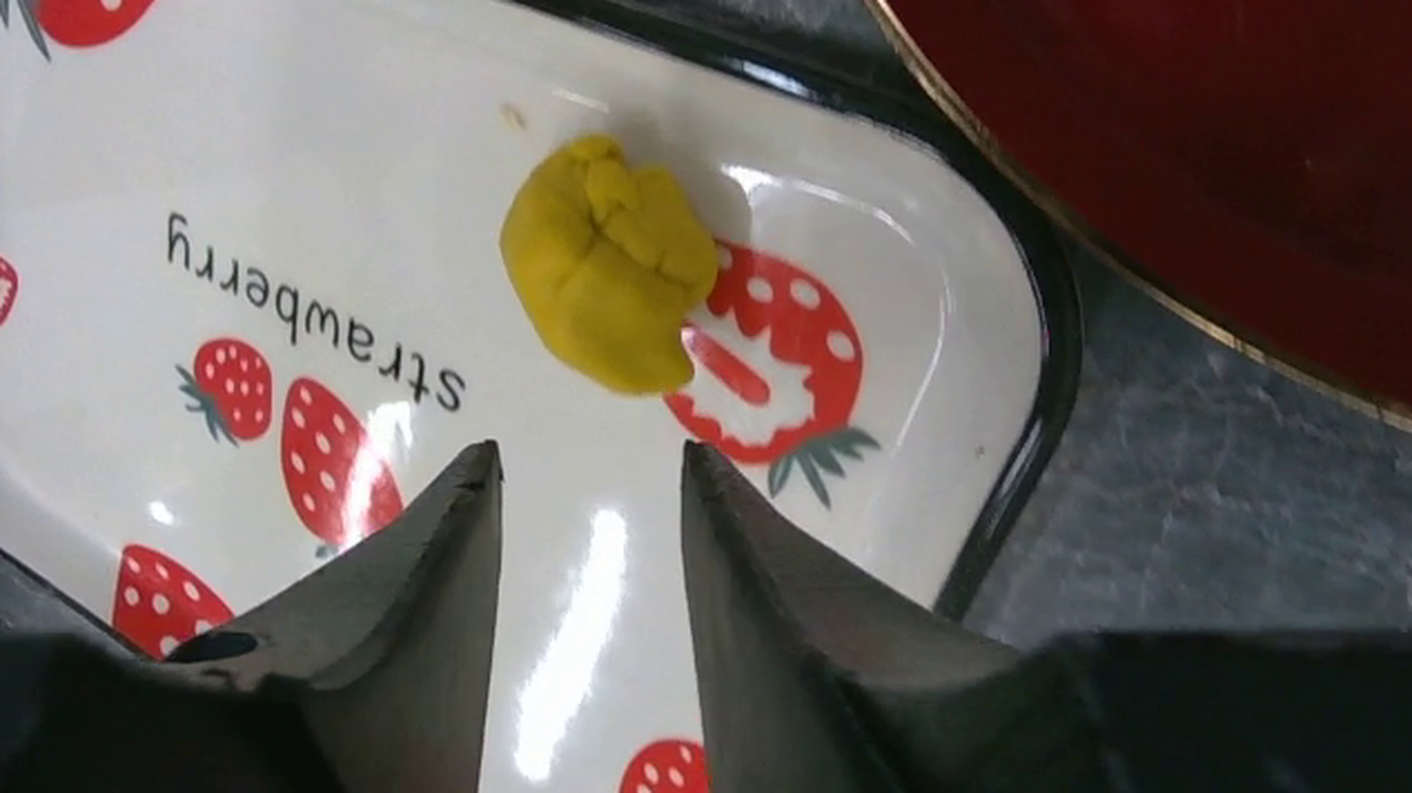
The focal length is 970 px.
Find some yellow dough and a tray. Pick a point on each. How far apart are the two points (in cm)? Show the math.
Yellow dough: at (609, 248), depth ≈ 17.7 cm
Tray: at (221, 112), depth ≈ 24.8 cm
Gap across the image ≈ 10.8 cm
Depth gap = 24.8 - 17.7 = 7.1 cm
Total distance = sqrt(gap across the image^2 + depth gap^2) = sqrt(10.8^2 + 7.1^2) = 12.9 cm
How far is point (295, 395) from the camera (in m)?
0.27
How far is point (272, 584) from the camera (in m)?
0.31
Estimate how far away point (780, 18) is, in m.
0.17
